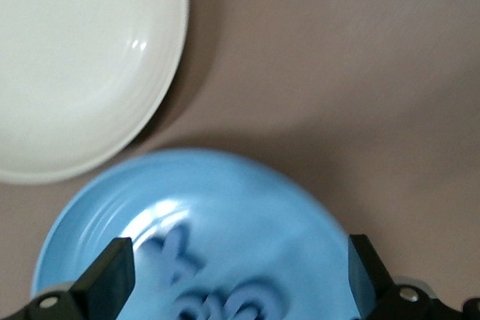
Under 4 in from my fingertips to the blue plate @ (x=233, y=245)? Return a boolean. True
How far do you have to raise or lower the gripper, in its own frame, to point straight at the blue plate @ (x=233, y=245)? Down 1.1 in
